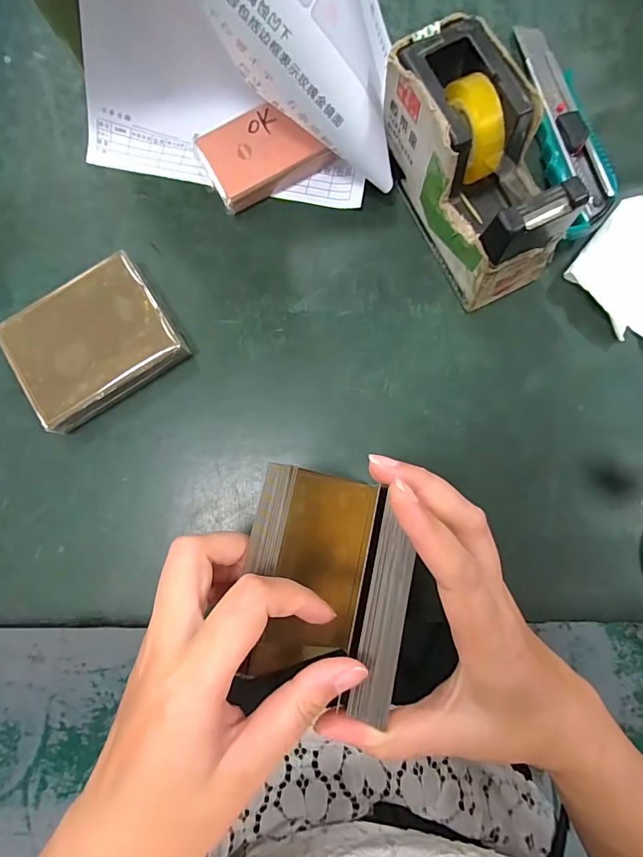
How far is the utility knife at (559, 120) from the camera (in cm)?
29.3
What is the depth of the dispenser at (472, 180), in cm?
26.0
